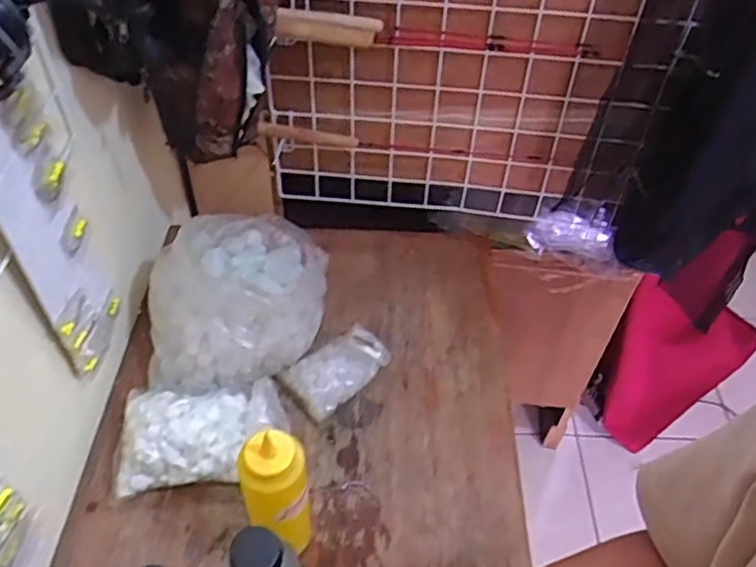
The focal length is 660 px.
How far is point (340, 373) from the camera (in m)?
0.809
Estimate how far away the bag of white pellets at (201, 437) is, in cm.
74.9
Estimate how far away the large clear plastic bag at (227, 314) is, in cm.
83.4
